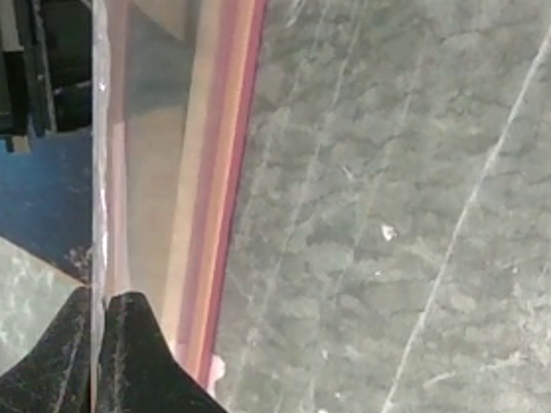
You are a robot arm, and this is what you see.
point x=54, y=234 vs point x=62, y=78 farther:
Point x=54, y=234.
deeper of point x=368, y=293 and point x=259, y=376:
Point x=259, y=376.
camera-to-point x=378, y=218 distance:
34.1 centimetres.
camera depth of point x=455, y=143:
30.8 centimetres.
